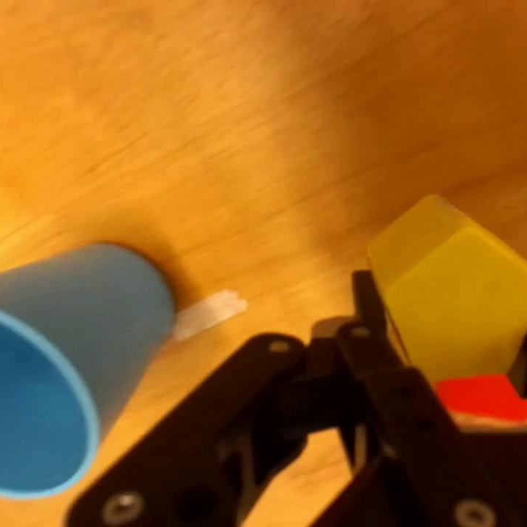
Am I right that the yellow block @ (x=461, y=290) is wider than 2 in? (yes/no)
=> No.
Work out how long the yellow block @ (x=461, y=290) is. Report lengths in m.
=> 0.051 m.
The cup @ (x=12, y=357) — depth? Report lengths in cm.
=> 22.6 cm.
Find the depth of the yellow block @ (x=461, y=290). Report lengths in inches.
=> 5.3 in.
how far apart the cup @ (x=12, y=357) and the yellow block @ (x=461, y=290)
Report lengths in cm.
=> 19.5 cm.
